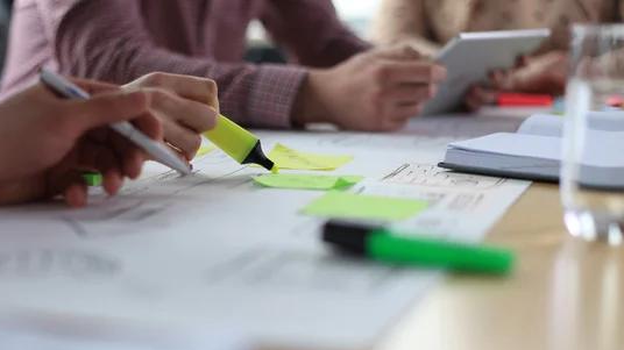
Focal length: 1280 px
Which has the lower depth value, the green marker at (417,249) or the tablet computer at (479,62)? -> green marker
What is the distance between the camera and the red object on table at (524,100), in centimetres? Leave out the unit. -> 176.3
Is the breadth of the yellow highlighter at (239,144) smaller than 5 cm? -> yes
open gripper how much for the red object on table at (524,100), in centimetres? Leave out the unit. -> 1.6
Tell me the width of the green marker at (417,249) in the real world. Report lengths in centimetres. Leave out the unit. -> 1.7
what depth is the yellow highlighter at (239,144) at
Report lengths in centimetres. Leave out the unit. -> 105.6
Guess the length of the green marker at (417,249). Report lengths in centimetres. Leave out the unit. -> 11.4
